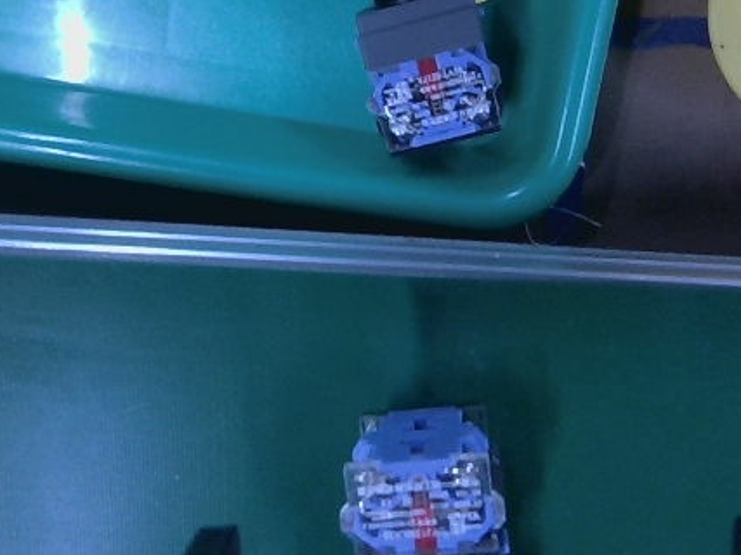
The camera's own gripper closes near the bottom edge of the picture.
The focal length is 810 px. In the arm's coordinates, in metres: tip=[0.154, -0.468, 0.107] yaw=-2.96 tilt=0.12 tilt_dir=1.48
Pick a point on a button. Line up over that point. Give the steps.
Button: pixel (426, 500)
Spot straight below the gripper: (477, 483)
Offset right in the image ≈ -0.012 m
Offset up in the image ≈ -0.004 m
Image right, in the arm's axes = (cos(yaw), sin(yaw)) = (cos(-2.96), sin(-2.96)) = (-0.984, -0.181)
Image up, in the arm's axes = (-sin(yaw), cos(yaw)) = (0.181, -0.984)
Move = offset right · image right + offset up · image up = -0.012 · (-0.984, -0.181) + (-0.004) · (0.181, -0.984) = (0.011, 0.006) m
Target = tip + move = (0.154, -0.468) + (0.011, 0.006) = (0.165, -0.462) m
Distance to move = √(0.011² + 0.006²) = 0.013 m
Lined up before the move (within 0.02 m)? 0.013 < 0.02, so yes
